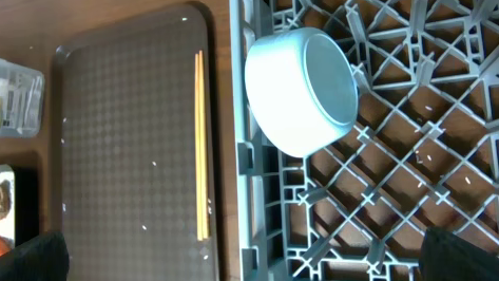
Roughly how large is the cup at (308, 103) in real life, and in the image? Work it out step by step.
True size ≈ 10.0 cm
Opposite edges: (271, 35), (330, 142)
Size in pixels = √((330 - 271)² + (142 - 35)²) = 122 px
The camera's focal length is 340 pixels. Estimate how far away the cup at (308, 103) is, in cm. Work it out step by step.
Distance from the camera = focal length · true size / size in pixels = 340 · 10.0 / 122 = 27.9 cm
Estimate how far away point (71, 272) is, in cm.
51.8
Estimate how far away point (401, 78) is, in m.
0.35
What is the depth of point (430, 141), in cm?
33.4
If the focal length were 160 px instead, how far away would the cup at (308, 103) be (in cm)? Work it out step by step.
Distance from the camera = focal length · true size / size in pixels = 160 · 10.0 / 122 = 13.1 cm
